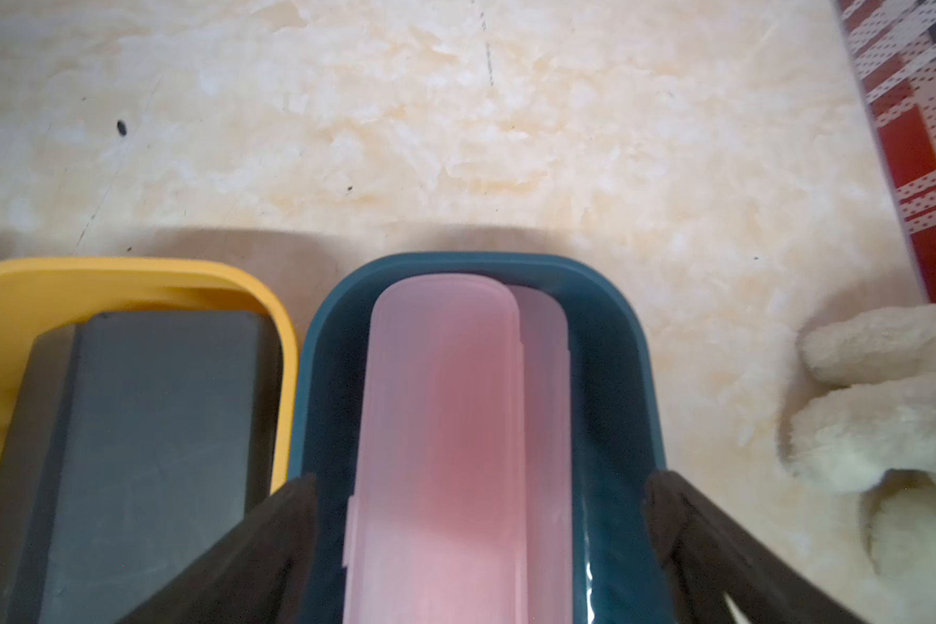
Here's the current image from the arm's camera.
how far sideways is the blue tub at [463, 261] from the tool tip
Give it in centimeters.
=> left by 1.3
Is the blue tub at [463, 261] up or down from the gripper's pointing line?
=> up
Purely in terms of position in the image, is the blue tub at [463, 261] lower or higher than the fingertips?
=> higher
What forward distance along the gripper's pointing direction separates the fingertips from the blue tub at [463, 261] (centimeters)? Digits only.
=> 11.4
